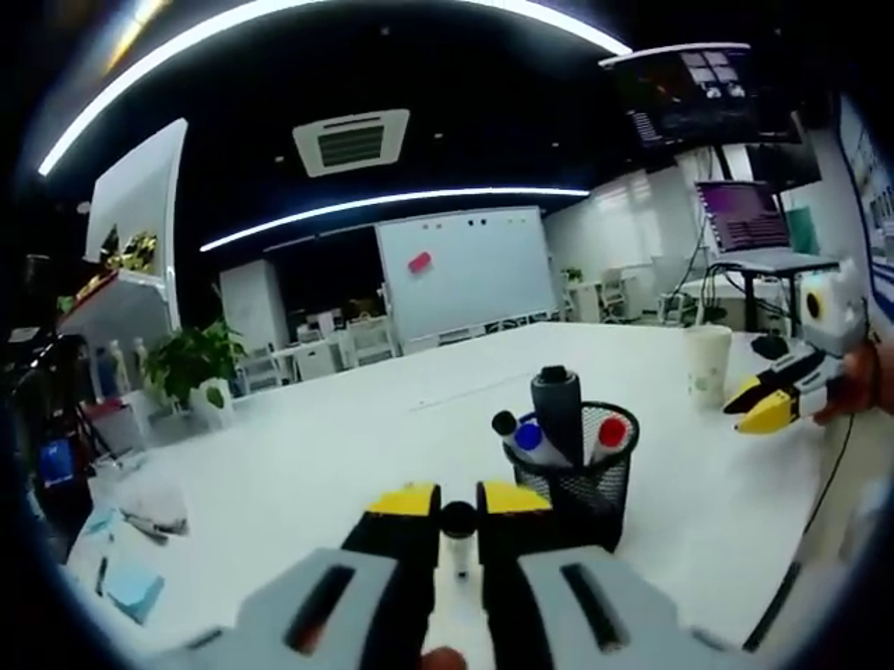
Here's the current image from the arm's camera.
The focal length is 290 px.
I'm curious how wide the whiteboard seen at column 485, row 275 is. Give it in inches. About 23.0 inches
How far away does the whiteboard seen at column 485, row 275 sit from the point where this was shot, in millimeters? About 1467 millimeters
